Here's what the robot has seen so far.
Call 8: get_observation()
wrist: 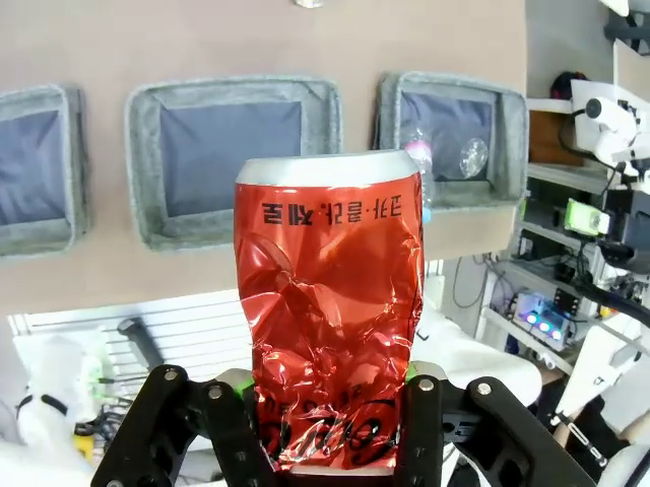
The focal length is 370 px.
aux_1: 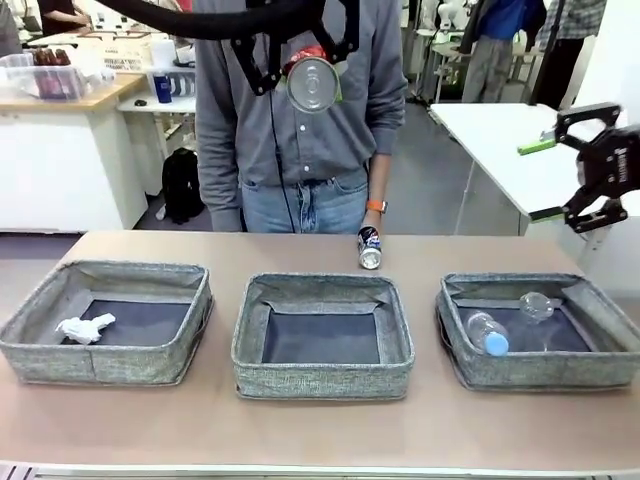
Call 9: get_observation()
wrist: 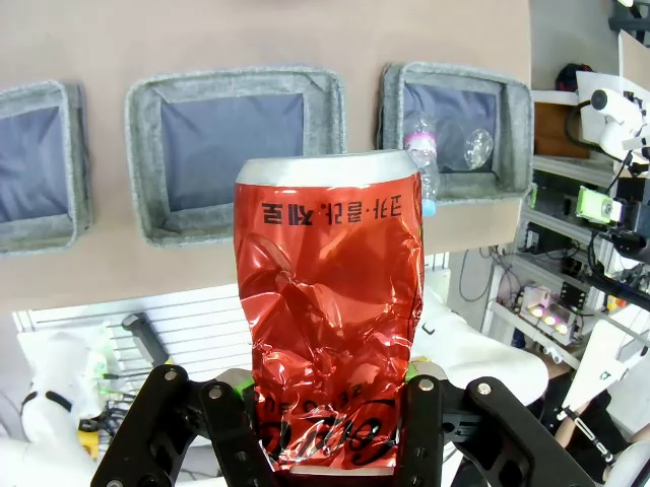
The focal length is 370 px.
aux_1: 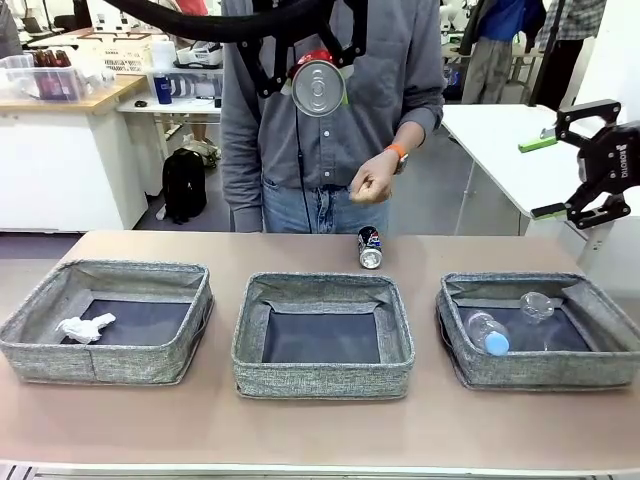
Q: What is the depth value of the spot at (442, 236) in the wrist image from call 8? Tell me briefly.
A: It's about 704 millimeters away.
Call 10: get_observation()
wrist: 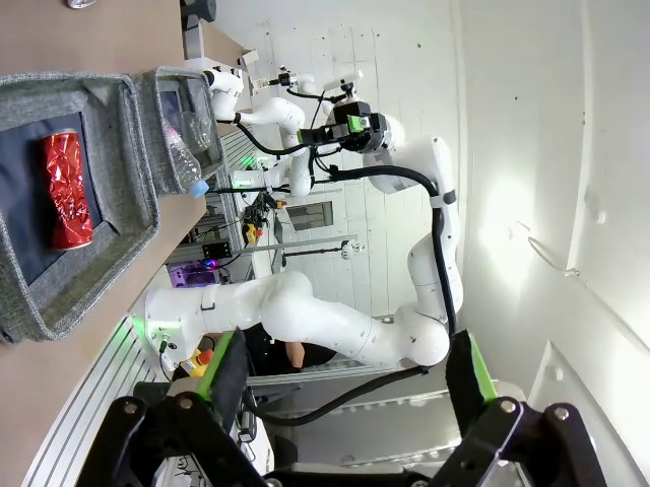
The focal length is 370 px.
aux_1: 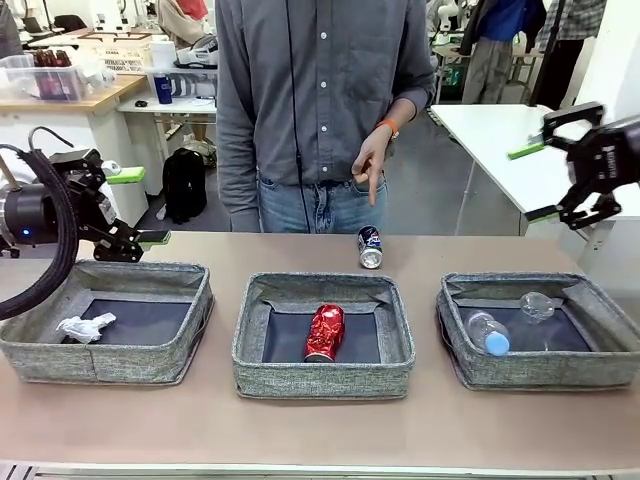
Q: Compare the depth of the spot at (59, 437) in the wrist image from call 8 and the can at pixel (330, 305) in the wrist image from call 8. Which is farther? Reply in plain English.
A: The spot at (59, 437) in the wrist image from call 8, I'd say.
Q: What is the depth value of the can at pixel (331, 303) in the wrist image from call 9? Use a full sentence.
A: The camera is 97 millimeters from the can at pixel (331, 303) in the wrist image from call 9.
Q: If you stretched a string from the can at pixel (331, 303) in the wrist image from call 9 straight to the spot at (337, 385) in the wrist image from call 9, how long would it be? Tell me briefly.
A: About 25 millimeters.
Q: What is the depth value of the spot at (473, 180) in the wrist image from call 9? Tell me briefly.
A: Close to 659 millimeters.
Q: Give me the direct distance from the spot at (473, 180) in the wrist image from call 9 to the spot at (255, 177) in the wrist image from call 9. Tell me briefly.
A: 648 millimeters or so.
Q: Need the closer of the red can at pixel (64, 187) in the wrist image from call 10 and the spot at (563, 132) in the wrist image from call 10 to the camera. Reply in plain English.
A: Should be the red can at pixel (64, 187) in the wrist image from call 10.
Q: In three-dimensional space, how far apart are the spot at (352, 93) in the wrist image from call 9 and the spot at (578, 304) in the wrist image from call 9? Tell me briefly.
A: approx 1515 millimeters
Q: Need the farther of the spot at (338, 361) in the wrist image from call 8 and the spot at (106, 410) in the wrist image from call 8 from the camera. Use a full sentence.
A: The spot at (106, 410) in the wrist image from call 8 is the farther one.
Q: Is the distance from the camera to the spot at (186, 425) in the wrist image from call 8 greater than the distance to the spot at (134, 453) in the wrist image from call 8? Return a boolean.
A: True
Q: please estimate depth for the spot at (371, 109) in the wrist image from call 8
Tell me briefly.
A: 566 millimeters from the camera.
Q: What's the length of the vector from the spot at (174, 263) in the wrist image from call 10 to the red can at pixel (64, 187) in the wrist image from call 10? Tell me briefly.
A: About 1818 millimeters.
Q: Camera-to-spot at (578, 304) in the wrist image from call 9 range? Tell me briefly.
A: Looks like 1427 millimeters.
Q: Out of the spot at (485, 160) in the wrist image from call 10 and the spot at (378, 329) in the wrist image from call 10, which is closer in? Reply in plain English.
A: The spot at (378, 329) in the wrist image from call 10, it seems.
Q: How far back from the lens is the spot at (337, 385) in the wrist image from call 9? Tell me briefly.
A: Somewhere near 100 millimeters.
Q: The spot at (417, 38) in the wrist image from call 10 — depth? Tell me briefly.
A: 2979 millimeters.
